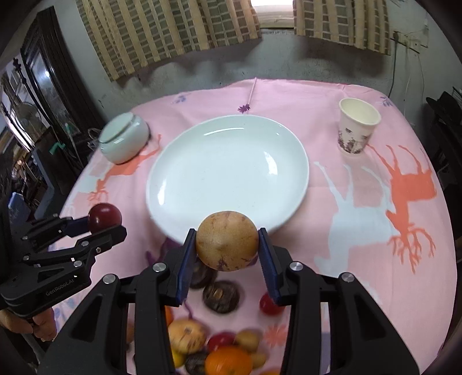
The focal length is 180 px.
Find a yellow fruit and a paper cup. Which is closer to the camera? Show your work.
Yellow fruit: pixel (227, 236), depth ≈ 10.2 cm
Paper cup: pixel (360, 117), depth ≈ 21.8 cm
Depths: 10.2 < 21.8
Closer: yellow fruit
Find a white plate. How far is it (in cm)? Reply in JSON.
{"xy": [246, 164], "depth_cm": 28.9}
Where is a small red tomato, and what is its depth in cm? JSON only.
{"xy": [268, 306], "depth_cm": 15.5}
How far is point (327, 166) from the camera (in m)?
0.25
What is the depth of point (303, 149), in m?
0.24
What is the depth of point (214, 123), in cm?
33.7
